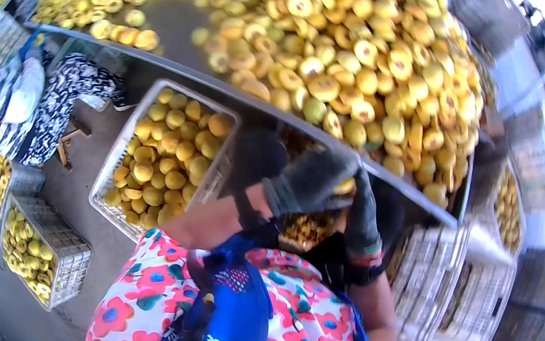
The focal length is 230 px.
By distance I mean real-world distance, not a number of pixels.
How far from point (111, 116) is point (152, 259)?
103.2 cm

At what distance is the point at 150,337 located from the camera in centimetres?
13.3

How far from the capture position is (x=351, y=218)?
369mm

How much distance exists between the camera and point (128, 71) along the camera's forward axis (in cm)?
97.4

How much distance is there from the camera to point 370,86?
1.837 ft

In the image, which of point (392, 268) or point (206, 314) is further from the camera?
point (392, 268)

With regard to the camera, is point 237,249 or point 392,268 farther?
point 392,268

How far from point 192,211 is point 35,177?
124.8 cm

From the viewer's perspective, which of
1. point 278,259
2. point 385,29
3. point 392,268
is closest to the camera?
point 278,259

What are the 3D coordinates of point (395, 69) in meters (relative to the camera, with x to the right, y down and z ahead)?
(0.331, -0.264, 0.509)

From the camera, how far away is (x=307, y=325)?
23.4 centimetres

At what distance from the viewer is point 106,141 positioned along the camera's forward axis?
945mm

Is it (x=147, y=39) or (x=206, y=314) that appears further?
(x=147, y=39)

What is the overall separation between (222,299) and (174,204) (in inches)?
22.27

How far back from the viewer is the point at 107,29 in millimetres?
489

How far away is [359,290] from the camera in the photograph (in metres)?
0.355

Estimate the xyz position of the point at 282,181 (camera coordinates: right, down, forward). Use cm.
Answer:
(1.5, 1.6, 35.7)

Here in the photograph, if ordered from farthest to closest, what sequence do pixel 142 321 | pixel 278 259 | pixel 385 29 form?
pixel 385 29, pixel 278 259, pixel 142 321

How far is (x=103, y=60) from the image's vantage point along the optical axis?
0.826 meters

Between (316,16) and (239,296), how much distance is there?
0.710 meters

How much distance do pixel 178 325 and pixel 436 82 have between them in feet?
2.401

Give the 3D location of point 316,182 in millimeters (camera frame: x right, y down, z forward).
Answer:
(63, 17, 328)

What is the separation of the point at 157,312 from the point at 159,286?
4.5 cm
